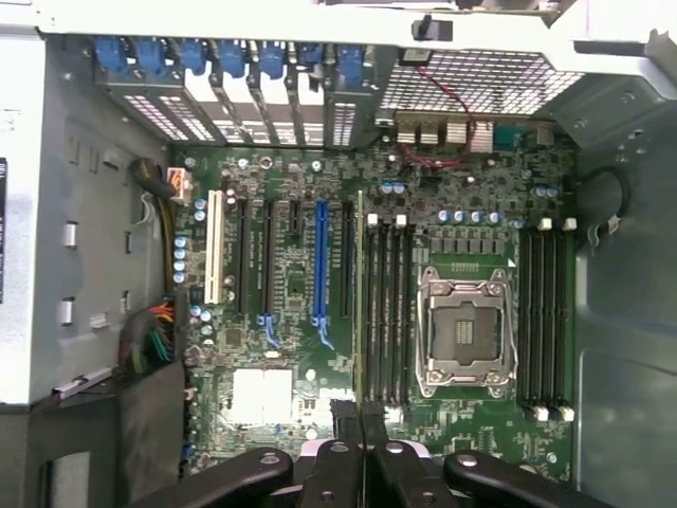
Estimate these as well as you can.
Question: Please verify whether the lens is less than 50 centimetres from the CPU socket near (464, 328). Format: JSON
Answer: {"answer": true}

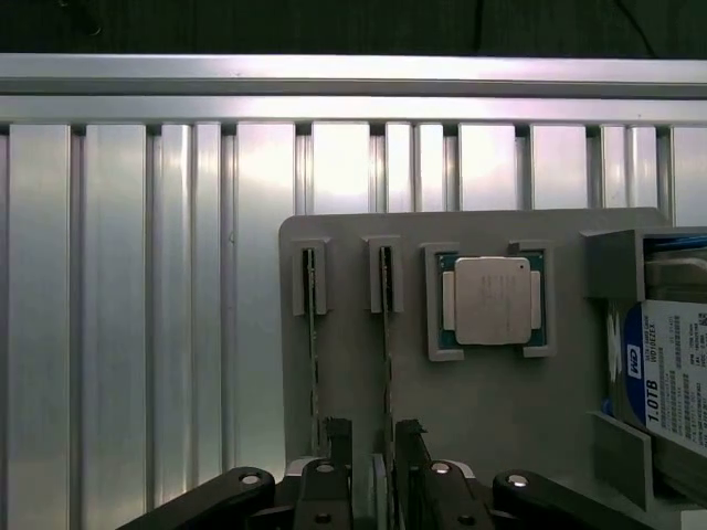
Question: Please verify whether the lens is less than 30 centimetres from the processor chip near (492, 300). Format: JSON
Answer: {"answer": true}

